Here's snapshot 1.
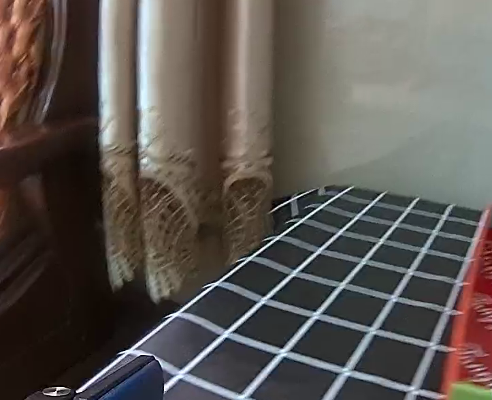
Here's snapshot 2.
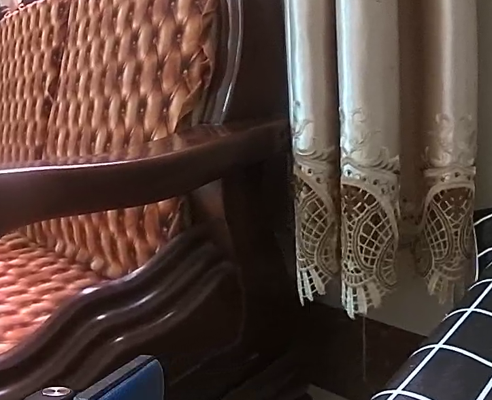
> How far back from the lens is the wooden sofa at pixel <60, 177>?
421 millimetres
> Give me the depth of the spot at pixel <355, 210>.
528 millimetres
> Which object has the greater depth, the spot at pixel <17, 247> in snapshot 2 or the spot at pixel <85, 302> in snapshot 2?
the spot at pixel <17, 247> in snapshot 2
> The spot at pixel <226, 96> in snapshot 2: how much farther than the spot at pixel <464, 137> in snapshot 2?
112 millimetres
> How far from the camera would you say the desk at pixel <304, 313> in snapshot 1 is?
326 millimetres
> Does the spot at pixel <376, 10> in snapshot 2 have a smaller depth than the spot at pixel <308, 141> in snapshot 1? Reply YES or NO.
YES
